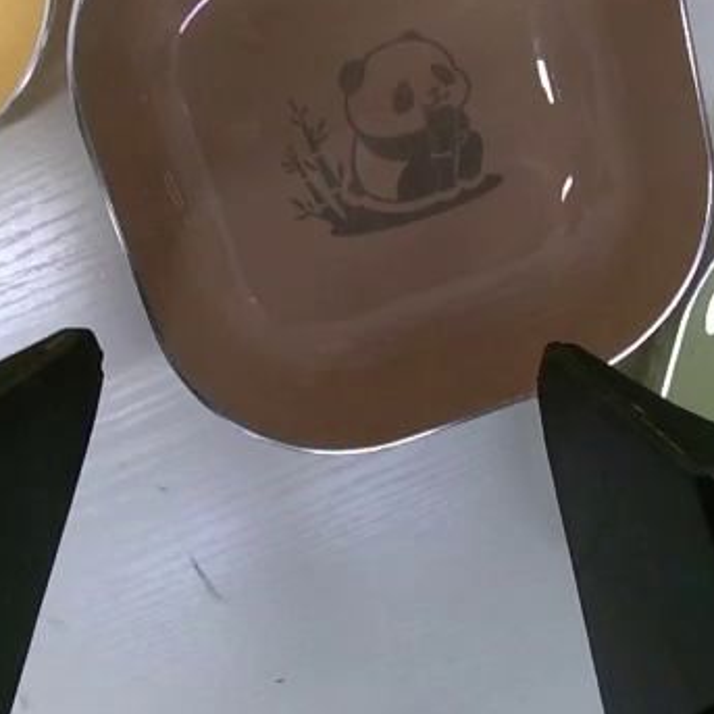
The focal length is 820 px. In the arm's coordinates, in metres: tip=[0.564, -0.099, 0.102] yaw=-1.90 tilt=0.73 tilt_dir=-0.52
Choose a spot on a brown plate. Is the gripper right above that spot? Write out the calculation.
Brown plate: at (386, 88)
Where the gripper would land: (280, 275)
Offset right in the image ≈ 0.028 m
Offset up in the image ≈ 0.051 m
Image right, in the arm's axes = (cos(yaw), sin(yaw)) = (cos(-1.90), sin(-1.90)) = (-0.323, -0.946)
Image up, in the arm's axes = (-sin(yaw), cos(yaw)) = (0.946, -0.323)
Move = offset right × image right + offset up × image up = 0.028 × (-0.323, -0.946) + 0.051 × (0.946, -0.323) = (0.039, -0.043) m
Goal = tip + move = (0.564, -0.099) + (0.039, -0.043) = (0.603, -0.142) m
Distance to move = √(0.039² + (-0.043)²) = 0.058 m
Lined up (within 0.02 m)? 0.058 ≥ 0.02, so no
